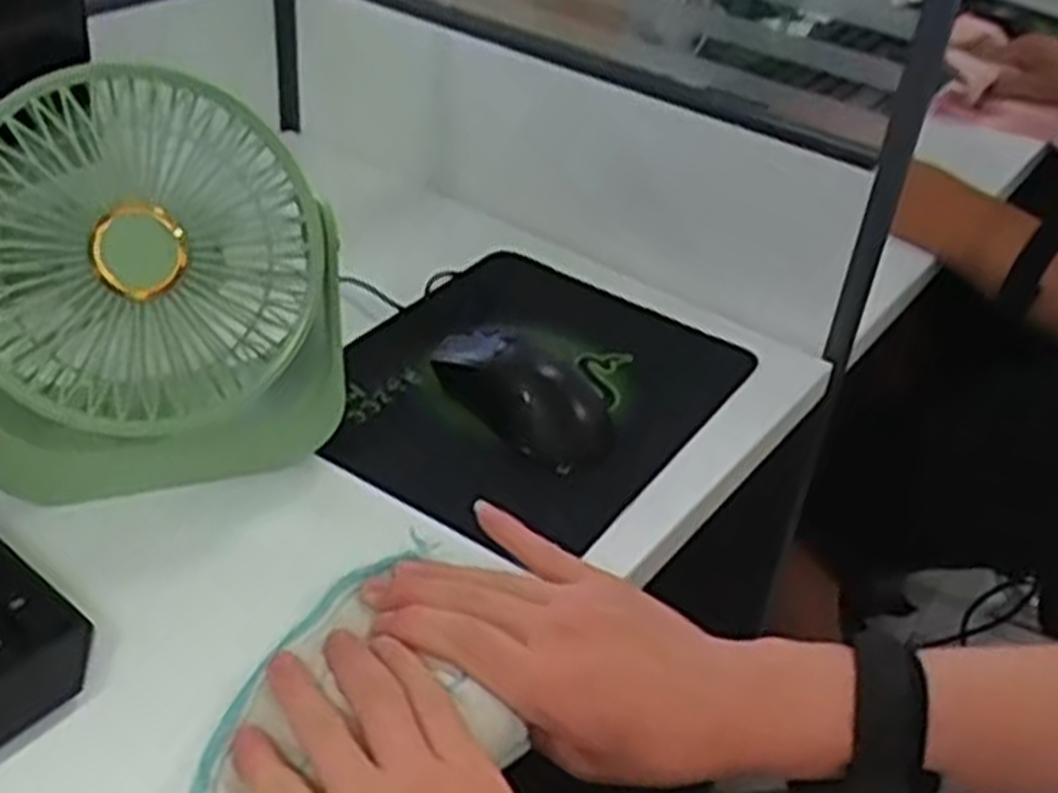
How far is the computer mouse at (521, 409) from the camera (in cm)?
60.6
